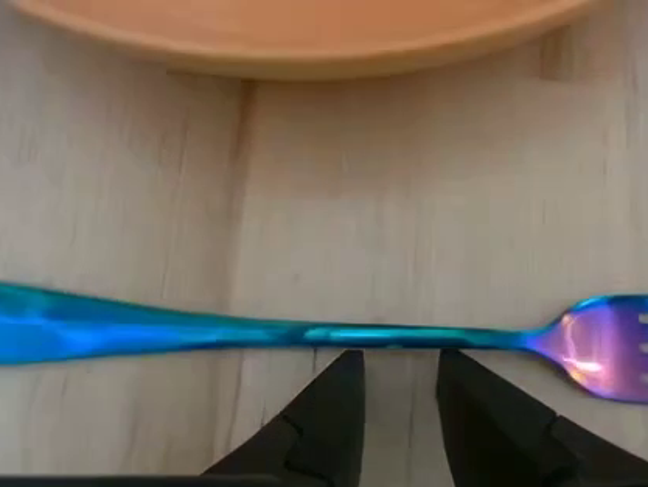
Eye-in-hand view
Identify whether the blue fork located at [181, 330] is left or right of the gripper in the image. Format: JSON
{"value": "left"}
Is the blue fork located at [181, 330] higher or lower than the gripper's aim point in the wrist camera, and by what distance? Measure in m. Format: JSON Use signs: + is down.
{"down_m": -0.009}
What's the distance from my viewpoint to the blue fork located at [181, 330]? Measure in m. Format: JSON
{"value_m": 0.106}
